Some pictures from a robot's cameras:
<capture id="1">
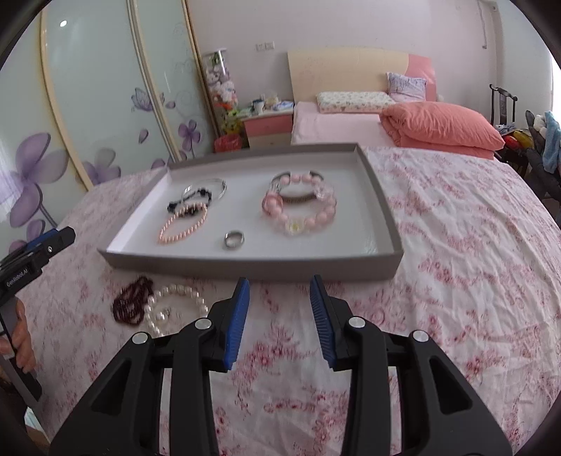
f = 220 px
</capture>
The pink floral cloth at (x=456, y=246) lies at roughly 7 in from the camera.
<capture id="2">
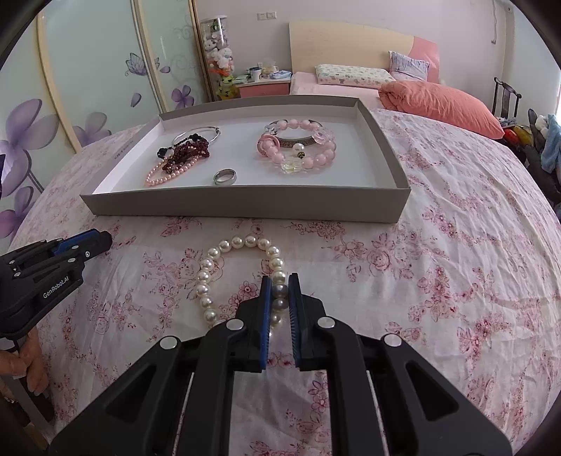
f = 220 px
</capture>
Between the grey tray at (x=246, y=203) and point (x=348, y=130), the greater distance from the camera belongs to point (x=348, y=130).
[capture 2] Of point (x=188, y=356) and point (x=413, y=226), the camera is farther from point (x=413, y=226).
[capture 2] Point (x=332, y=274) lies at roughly 5 in from the camera.
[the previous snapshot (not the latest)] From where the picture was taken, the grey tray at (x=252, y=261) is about 6 in away.
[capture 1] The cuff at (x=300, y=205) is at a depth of 10 in.
